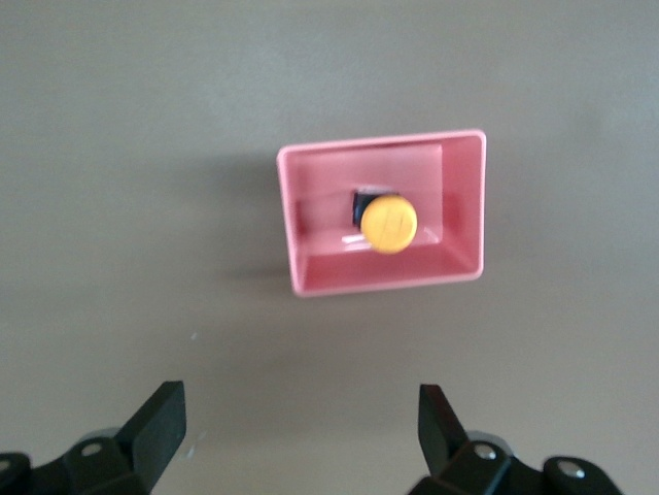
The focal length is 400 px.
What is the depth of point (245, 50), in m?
0.313
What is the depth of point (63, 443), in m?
0.394
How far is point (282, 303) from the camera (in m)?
0.372
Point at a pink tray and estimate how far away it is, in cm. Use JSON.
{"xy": [436, 170], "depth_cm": 34.8}
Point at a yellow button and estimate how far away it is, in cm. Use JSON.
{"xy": [389, 216], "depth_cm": 27.4}
